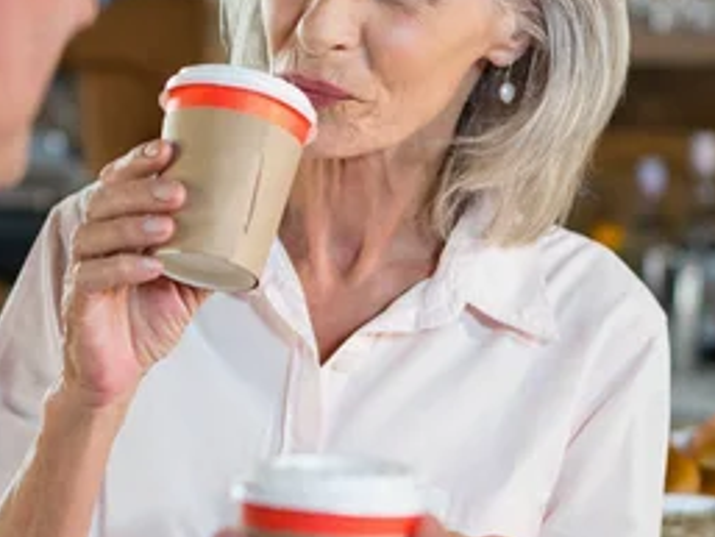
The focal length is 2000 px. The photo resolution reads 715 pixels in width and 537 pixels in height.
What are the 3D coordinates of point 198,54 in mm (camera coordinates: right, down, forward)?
(-401, -542, 5061)

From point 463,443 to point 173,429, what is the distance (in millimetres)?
268

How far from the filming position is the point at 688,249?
4.48m

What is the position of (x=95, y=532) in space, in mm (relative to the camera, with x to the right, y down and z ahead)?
(-238, 241, 1819)

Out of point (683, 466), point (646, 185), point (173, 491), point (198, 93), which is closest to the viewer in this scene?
point (198, 93)

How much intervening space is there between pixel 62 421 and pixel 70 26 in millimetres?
688

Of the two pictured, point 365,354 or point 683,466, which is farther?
point 683,466

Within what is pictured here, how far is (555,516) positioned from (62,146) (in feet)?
11.3

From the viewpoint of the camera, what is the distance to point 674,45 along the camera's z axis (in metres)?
4.45

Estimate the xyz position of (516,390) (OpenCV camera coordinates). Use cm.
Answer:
(14, 11, 184)

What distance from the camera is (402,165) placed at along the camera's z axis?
1959 mm

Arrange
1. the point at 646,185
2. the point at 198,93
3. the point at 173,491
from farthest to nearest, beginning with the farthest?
the point at 646,185 > the point at 173,491 > the point at 198,93

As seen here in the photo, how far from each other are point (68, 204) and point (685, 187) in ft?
10.5

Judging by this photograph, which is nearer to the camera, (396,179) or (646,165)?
(396,179)

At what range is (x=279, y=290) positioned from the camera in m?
1.88

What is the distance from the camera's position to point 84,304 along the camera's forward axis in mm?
1597

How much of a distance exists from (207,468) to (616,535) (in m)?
0.38

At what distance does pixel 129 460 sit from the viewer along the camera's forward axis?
1831mm

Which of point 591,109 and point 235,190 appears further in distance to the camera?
point 591,109

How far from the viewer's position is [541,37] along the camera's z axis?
1990mm

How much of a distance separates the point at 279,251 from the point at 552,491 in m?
0.35

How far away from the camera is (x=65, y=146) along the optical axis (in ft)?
16.6

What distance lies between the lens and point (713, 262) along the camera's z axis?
4.35m
